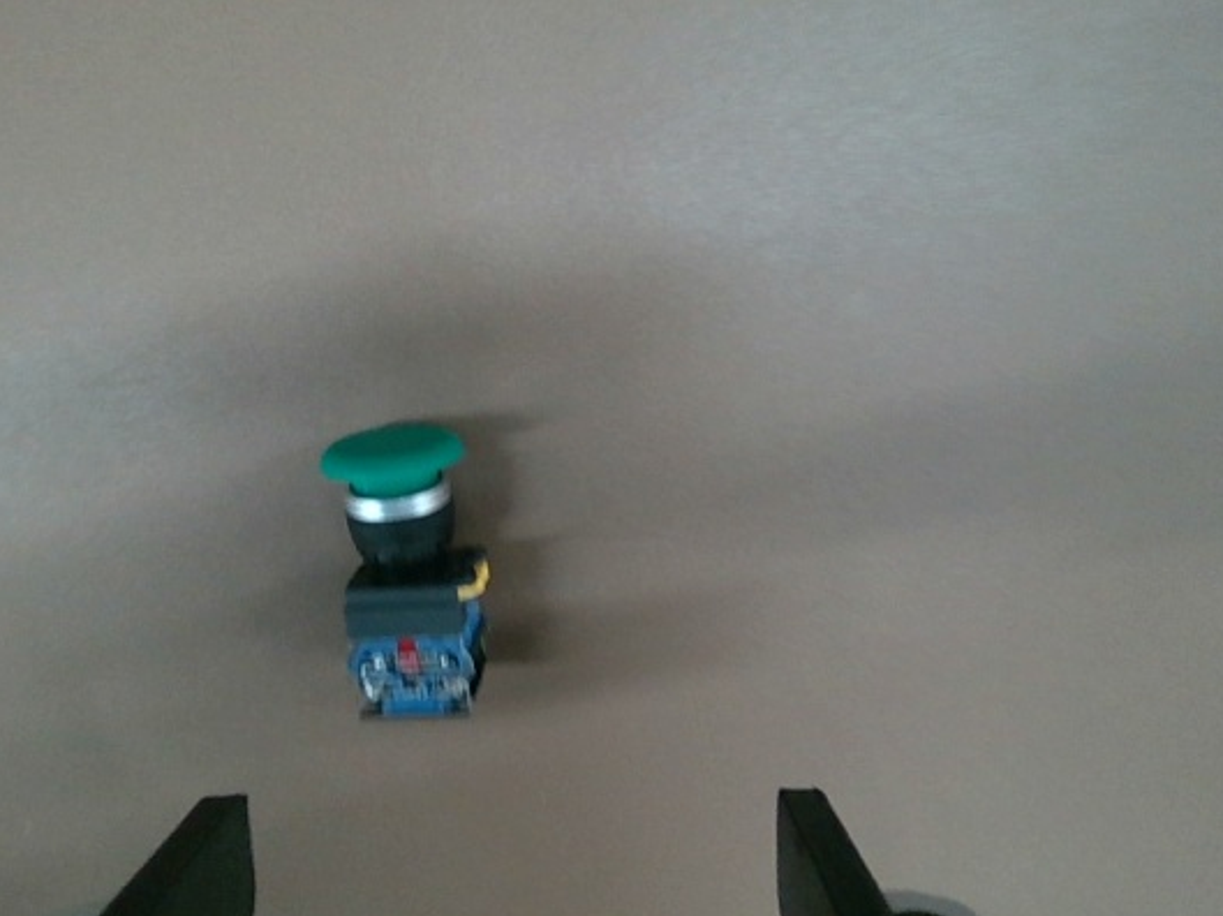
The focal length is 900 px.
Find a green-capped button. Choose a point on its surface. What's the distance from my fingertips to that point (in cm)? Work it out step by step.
Where the fingertips would meet: pixel (515, 808), depth ≈ 16.4 cm
Green-capped button: pixel (391, 461), depth ≈ 25.1 cm
Ahead = object depth - fingertip depth = 25.1 - 16.4 = 8.7 cm
Right of the fingertips ≈ -4.0 cm
Down from the fingertips ≈ -6.6 cm
Total distance = sqrt(ahead^2 + right^2 + down^2) = sqrt(8.7^2 + (-4.0)^2 + (-6.6)^2) = 11.6 cm
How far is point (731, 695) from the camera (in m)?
0.286
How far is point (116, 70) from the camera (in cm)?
24.8
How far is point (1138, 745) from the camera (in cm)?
28.1
